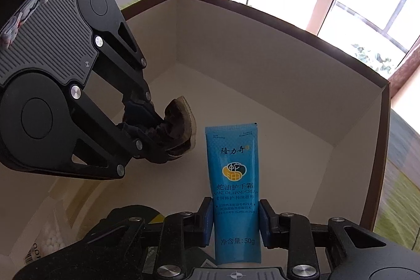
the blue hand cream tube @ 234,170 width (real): 3cm
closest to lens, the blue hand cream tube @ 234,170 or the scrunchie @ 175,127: the blue hand cream tube
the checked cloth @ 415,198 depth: 25cm
